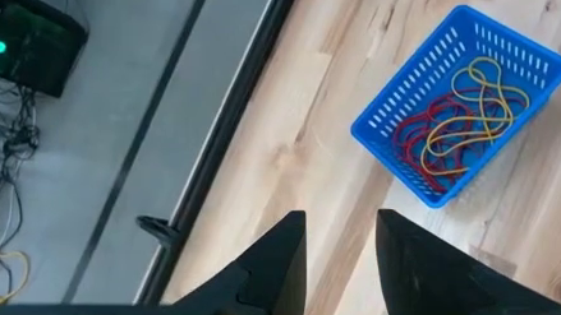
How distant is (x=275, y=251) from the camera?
8.0 cm

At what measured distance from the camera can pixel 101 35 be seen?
2555 millimetres

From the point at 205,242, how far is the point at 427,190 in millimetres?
295

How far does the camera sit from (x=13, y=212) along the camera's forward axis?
262.7 centimetres

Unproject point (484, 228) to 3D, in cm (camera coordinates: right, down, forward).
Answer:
(18.0, 6.3, 35.1)

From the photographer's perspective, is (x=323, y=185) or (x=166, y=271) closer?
(x=323, y=185)

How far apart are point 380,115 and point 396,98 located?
0.022m

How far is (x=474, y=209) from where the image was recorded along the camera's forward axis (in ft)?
1.181

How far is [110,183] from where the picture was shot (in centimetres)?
214.7

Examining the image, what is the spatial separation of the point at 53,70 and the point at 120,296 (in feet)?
4.906

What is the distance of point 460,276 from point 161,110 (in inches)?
81.90

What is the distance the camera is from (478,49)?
1.255 feet

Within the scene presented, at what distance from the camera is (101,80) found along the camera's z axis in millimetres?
2422

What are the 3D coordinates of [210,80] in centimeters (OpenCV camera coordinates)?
(-31.4, -34.7, 189.6)

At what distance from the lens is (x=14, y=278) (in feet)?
7.908

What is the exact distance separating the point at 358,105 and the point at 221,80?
1465 mm

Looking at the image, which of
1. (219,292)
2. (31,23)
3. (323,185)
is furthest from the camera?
(31,23)

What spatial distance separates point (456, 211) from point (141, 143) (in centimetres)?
190.9

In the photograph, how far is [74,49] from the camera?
261.8 centimetres

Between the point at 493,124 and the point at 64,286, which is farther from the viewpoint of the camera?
the point at 64,286

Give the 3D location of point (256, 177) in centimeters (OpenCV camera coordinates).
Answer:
(-2.9, 2.5, 51.0)

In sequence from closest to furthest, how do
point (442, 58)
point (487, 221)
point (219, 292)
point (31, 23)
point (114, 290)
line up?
point (219, 292) < point (487, 221) < point (442, 58) < point (114, 290) < point (31, 23)

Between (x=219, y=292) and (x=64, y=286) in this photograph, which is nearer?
(x=219, y=292)
